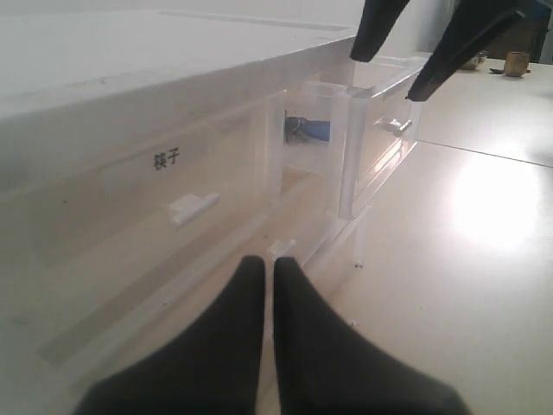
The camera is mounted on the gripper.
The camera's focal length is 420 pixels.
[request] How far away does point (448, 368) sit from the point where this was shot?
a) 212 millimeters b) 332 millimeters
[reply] b
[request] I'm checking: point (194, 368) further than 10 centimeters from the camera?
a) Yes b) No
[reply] b
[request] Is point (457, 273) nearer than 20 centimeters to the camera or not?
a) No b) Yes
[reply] a
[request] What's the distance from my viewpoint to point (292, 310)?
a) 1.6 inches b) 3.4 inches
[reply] b
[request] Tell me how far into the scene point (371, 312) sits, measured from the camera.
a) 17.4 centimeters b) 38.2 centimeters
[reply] b
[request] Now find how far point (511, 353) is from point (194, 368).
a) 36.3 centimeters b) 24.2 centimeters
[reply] a
